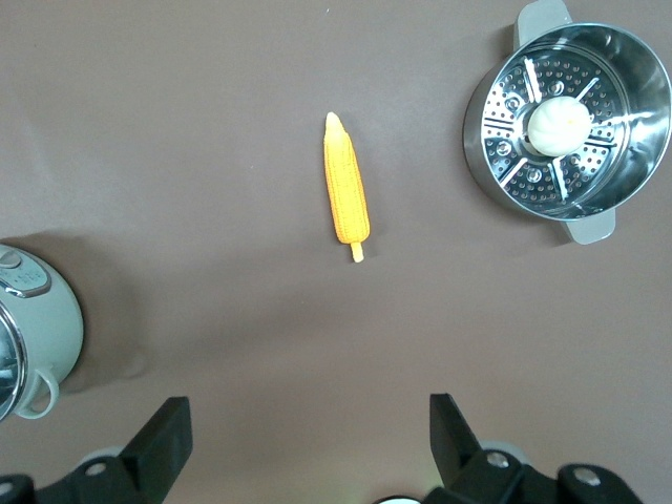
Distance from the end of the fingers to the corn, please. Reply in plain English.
About 420 millimetres straight-line.
